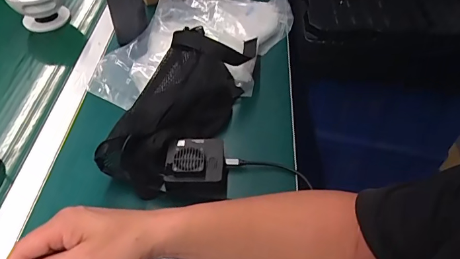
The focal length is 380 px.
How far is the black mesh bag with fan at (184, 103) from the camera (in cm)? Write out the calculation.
Opposite edges: (254, 38), (146, 199)
Physical size ≈ 27.9 cm
Size in pixels = √((254 - 146)² + (199 - 38)²) = 194 px
Depth = focal length × physical size / size in pixels = 380 × 27.9 / 194 = 54.6 cm
